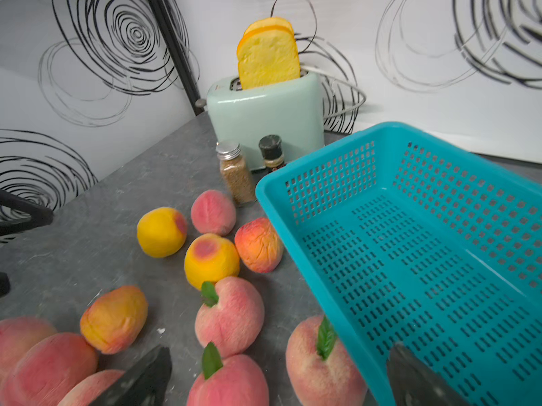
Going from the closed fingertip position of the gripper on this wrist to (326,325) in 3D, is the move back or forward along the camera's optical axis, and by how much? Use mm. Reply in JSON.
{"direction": "forward", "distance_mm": 120}

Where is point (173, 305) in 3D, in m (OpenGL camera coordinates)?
(-0.144, -0.141, -0.343)

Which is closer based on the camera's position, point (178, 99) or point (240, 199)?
point (240, 199)

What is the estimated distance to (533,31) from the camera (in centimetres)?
33.7

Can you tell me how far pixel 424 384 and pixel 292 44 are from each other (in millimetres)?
422

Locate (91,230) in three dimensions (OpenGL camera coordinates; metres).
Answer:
(-0.377, -0.055, -0.494)

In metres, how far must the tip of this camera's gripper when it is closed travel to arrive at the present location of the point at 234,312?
0.169

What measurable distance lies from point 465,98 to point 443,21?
14.0 centimetres

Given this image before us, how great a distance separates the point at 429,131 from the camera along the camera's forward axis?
491 mm

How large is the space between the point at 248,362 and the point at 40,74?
73.8cm

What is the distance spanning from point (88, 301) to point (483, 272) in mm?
578

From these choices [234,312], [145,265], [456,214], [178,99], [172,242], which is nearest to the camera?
[234,312]

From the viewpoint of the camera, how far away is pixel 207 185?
0.525 meters

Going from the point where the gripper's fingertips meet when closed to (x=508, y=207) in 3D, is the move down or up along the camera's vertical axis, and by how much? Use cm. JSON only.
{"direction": "up", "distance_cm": 4.5}

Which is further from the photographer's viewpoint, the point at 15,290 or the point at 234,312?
the point at 15,290

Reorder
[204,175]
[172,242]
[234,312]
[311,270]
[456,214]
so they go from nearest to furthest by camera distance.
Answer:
[311,270] → [234,312] → [456,214] → [172,242] → [204,175]

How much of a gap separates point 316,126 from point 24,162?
2.266 ft

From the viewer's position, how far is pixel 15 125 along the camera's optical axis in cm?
53.6

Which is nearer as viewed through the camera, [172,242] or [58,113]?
[172,242]

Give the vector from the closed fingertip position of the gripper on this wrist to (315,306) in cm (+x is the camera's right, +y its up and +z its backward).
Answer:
(5.5, -7.8, -20.5)

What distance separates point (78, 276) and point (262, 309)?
35.9cm

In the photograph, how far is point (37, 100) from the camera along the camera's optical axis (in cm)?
55.2

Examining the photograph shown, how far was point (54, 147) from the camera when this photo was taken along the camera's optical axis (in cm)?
59.8

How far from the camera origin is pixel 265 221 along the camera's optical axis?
1.072ft

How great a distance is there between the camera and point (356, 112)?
564 mm

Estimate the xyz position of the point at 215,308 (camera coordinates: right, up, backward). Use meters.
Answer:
(-0.061, -0.109, -0.255)

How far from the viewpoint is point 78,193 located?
2.171ft
